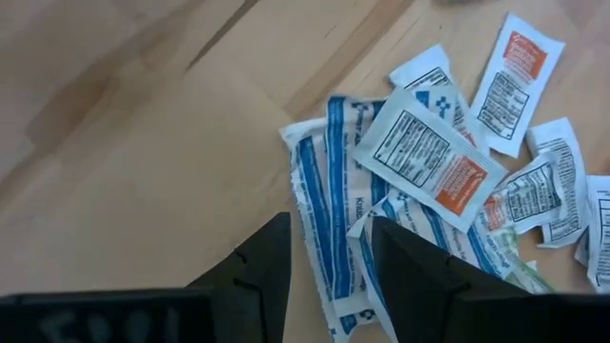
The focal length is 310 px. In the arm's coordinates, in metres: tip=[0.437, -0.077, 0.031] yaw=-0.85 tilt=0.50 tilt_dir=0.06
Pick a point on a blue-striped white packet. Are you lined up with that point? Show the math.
Blue-striped white packet: at (324, 206)
Going straight down, the gripper lands at: (327, 225)
Error right in the picture ~ -0.001 m
Error up in the picture ~ 0.008 m
Picture right, in the arm's axes = (cos(yaw), sin(yaw)) = (cos(-0.85), sin(-0.85)) = (0.660, -0.751)
Picture up, in the arm's axes = (-sin(yaw), cos(yaw)) = (0.751, 0.660)
Move = error right * picture right + error up * picture up = -0.001 * (0.660, -0.751) + 0.008 * (0.751, 0.660) = (0.005, 0.006) m
Target = tip + move = (0.437, -0.077) + (0.005, 0.006) = (0.442, -0.071) m
Length of the move = sqrt(0.005**2 + 0.006**2) = 0.008 m
Lined up (within 0.02 m)? 0.008 < 0.02, so yes
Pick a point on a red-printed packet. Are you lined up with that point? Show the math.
Red-printed packet: at (425, 156)
Going straight down, the gripper lands at: (327, 225)
Error right in the picture ~ 0.041 m
Error up in the picture ~ 0.027 m
Picture right, in the arm's axes = (cos(yaw), sin(yaw)) = (cos(-0.85), sin(-0.85)) = (0.660, -0.751)
Picture up, in the arm's axes = (-sin(yaw), cos(yaw)) = (0.751, 0.660)
Move = error right * picture right + error up * picture up = 0.041 * (0.660, -0.751) + 0.027 * (0.751, 0.660) = (0.047, -0.013) m
Target = tip + move = (0.437, -0.077) + (0.047, -0.013) = (0.484, -0.090) m
Length of the move = sqrt(0.047**2 + (-0.013)**2) = 0.049 m
Lined up (within 0.02 m)? 0.049 >= 0.02, so no
